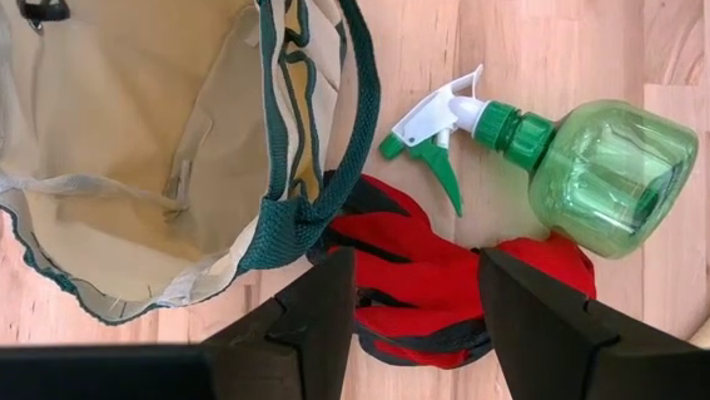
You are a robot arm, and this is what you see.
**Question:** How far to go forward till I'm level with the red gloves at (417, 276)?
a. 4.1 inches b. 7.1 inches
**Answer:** a

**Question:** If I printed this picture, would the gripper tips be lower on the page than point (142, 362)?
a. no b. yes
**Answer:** a

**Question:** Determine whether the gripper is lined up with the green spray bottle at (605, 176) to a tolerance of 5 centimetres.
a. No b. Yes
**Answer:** a

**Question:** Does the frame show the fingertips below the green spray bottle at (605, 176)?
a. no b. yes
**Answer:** b

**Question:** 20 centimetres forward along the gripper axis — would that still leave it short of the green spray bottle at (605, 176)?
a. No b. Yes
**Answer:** a

